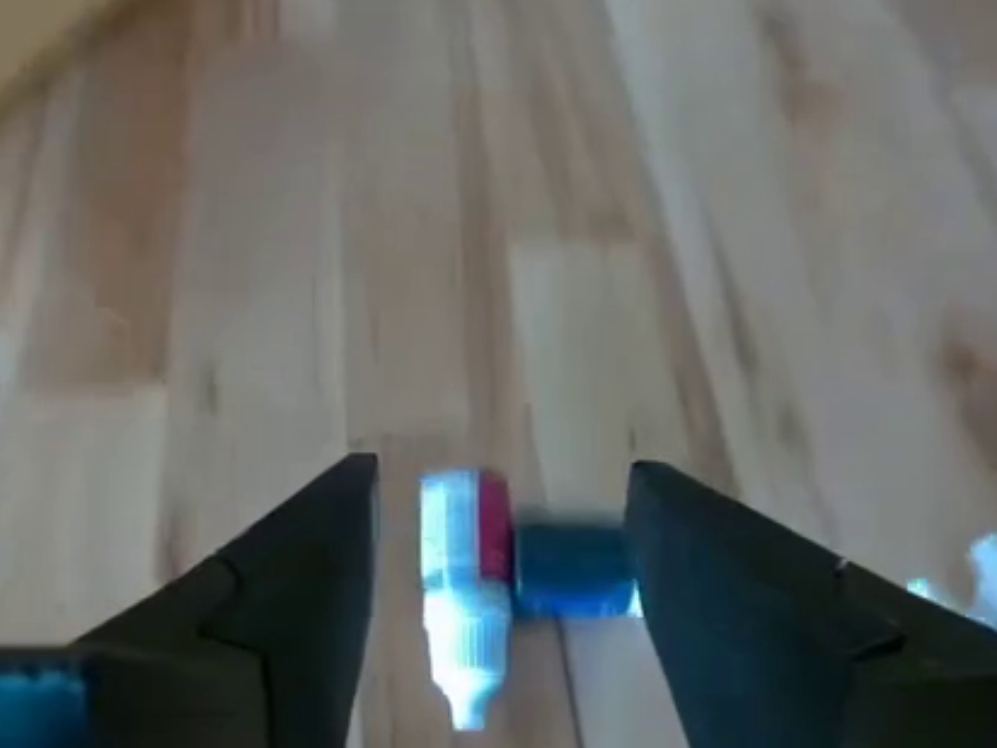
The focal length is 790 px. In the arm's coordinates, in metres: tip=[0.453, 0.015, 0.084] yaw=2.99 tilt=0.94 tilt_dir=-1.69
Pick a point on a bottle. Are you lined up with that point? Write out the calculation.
Bottle: at (468, 509)
Where the gripper would land if lowered vertically: (516, 609)
Offset right in the picture ≈ -0.009 m
Offset up in the picture ≈ 0.019 m
Picture right, in the arm's axes = (cos(yaw), sin(yaw)) = (cos(2.99), sin(2.99)) = (-0.989, 0.151)
Picture up, in the arm's axes = (-sin(yaw), cos(yaw)) = (-0.151, -0.989)
Move = offset right · picture right + offset up · picture up = -0.009 · (-0.989, 0.151) + 0.019 · (-0.151, -0.989) = (0.006, -0.020) m
Goal = tip + move = (0.453, 0.015) + (0.006, -0.020) = (0.459, -0.005) m
Distance to move = √(0.006² + (-0.020)²) = 0.021 m
Lined up (within 0.02 m)? 0.021 ≥ 0.02, so no
